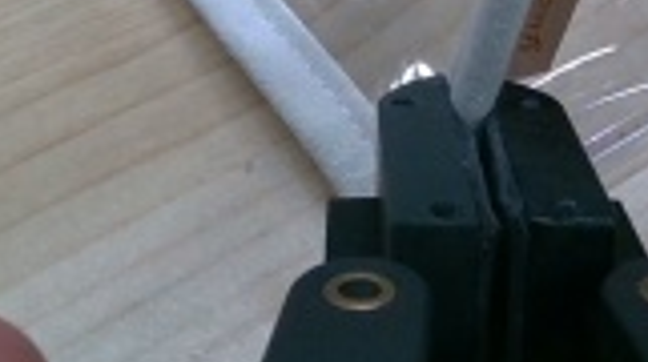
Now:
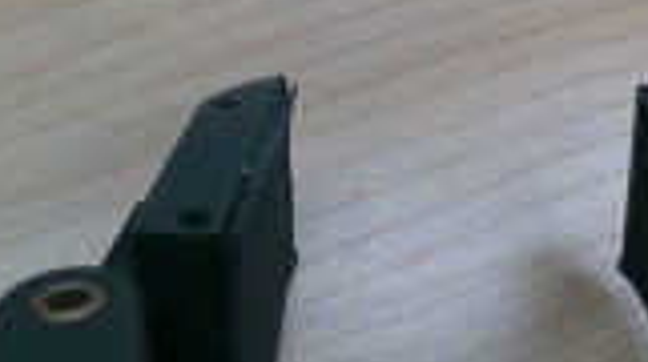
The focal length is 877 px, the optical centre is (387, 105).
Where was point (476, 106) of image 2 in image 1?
out of view
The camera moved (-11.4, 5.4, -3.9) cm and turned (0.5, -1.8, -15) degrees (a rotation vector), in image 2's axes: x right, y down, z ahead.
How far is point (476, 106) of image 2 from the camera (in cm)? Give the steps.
In image 1: out of view, so can't triangulate
Depth ≈ 12.5 cm
